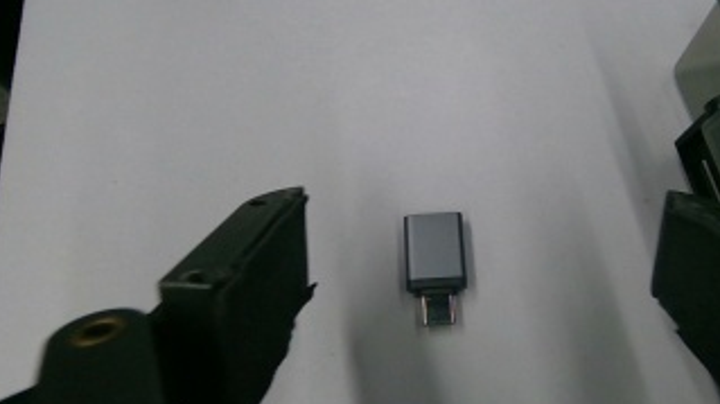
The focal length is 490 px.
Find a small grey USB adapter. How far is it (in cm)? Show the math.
Location: (432, 231)
Opposite edges: (432, 215), (439, 323)
Size in pixels = sqrt((439 - 432)^2 + (323 - 215)^2) = 108 px
Actual size ≈ 2.6 cm
Distance from the camera = focal length * actual size / size in pixels = 490 * 2.6 / 108 = 11.8 cm
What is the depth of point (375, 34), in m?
0.150
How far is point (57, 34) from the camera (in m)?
0.157
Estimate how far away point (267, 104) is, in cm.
14.3
